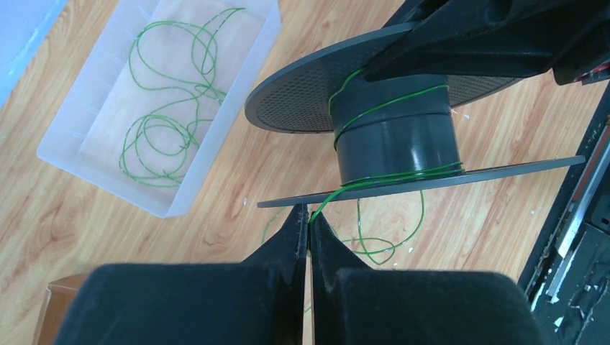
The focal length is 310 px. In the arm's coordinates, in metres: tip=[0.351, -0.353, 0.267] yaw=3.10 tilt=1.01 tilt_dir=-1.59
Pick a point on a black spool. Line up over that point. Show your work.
Black spool: pixel (397, 141)
Where the gripper would land: (319, 216)
Offset right in the picture ≈ 0.048 m
Offset up in the picture ≈ 0.043 m
Picture right, in the arm's axes = (cos(yaw), sin(yaw)) = (cos(3.10), sin(3.10)) = (-0.999, 0.042)
Picture up, in the arm's axes = (-sin(yaw), cos(yaw)) = (-0.042, -0.999)
Move = offset right × picture right + offset up × picture up = 0.048 × (-0.999, 0.042) + 0.043 × (-0.042, -0.999) = (-0.050, -0.041) m
New position = tip + move = (0.351, -0.353) + (-0.050, -0.041) = (0.301, -0.394) m
Length of the move = √((-0.050)² + (-0.041)²) = 0.065 m
Already lined up (within 0.02 m)? 0.065 ≥ 0.02, so no
